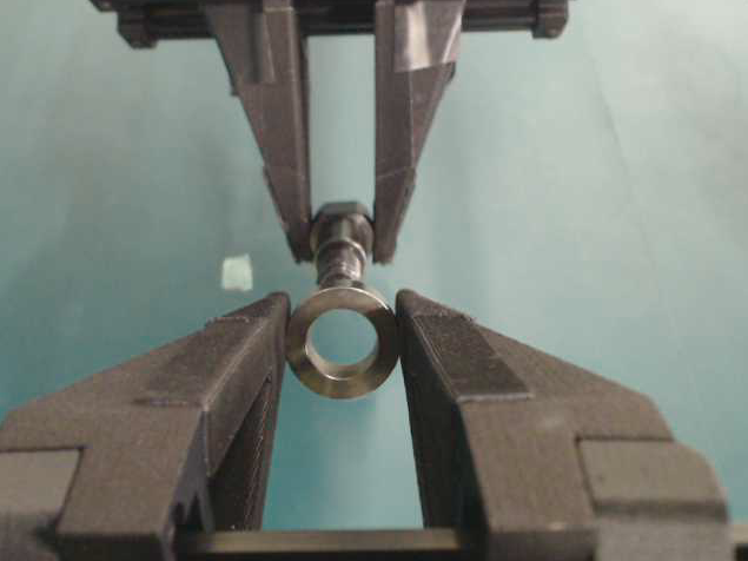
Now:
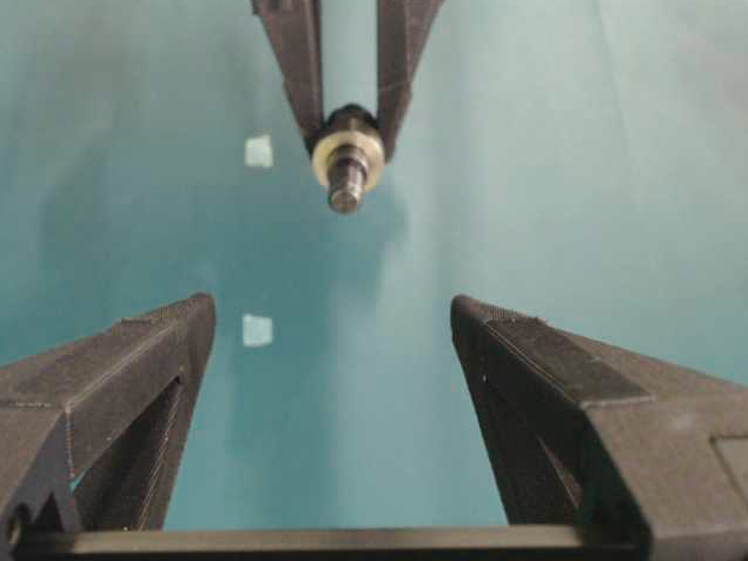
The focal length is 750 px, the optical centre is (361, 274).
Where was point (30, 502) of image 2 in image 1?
on the gripper
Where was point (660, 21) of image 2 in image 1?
[670, 123]
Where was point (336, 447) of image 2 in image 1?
out of view
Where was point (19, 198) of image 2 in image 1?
out of view
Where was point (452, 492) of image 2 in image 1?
out of view
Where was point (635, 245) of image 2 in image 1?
[667, 364]
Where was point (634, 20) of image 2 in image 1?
[643, 122]
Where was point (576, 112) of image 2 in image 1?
[589, 216]
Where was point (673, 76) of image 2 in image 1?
[690, 179]
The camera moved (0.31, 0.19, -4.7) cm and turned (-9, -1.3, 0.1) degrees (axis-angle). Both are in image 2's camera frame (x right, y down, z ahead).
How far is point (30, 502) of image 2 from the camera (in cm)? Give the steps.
In image 1: it moves with the camera, so can't triangulate
Depth by eye ≈ 7.5 cm
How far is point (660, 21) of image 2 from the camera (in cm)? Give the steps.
In image 1: (670, 123)
Lens distortion: small
Without the rotation = (670, 123) rotated by (9, 1.3, -0.1) degrees = (705, -7)
Shift in x = 705 - 660 = 45 px
Pixels from centre = 705 - 361 = 344 px
Depth = (focal length × move right - pixels from centre × move ahead) / shift = (750 × 0.31 - 344 × (-4.7)) / 45 = (232.5 - (-1616.8)) / 45 = 1849.3 / 45 = 41.1 cm
